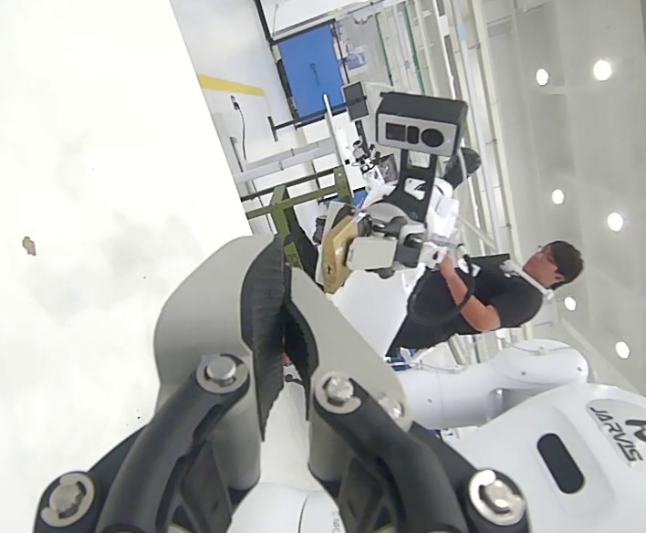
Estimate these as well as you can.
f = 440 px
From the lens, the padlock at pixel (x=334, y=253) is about 286 millimeters away.
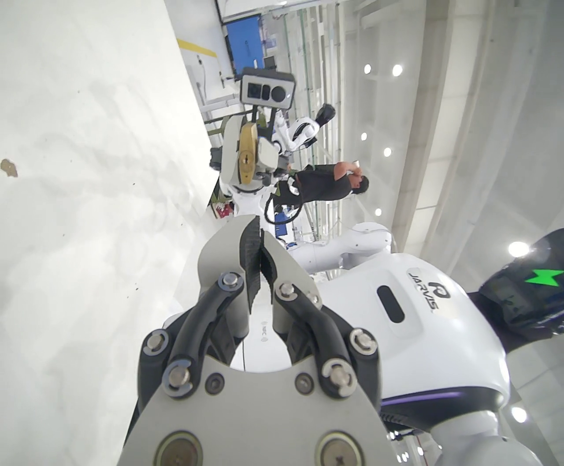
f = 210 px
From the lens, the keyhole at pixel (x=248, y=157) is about 168 millimeters away.
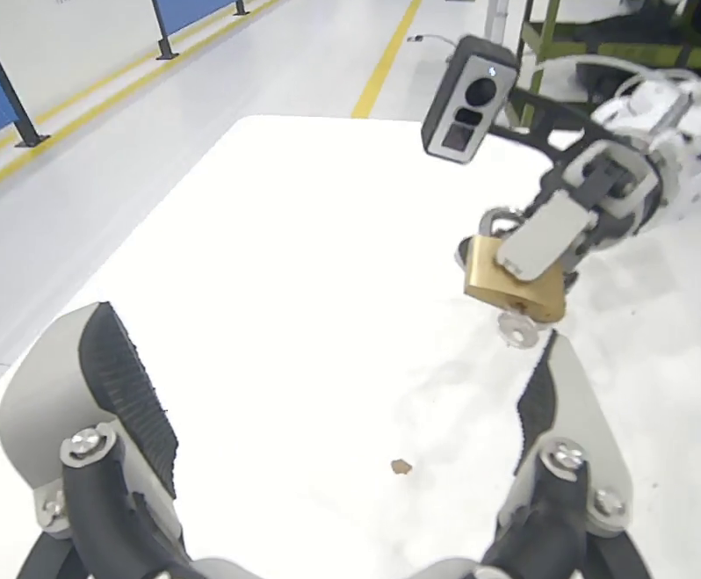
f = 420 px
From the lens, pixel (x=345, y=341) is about 371 millimeters away.
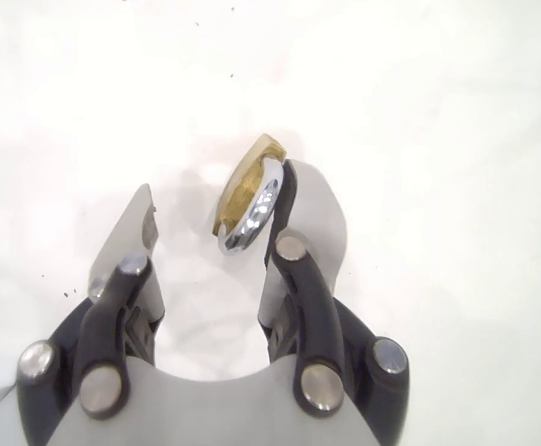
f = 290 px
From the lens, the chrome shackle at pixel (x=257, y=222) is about 84 millimeters away.
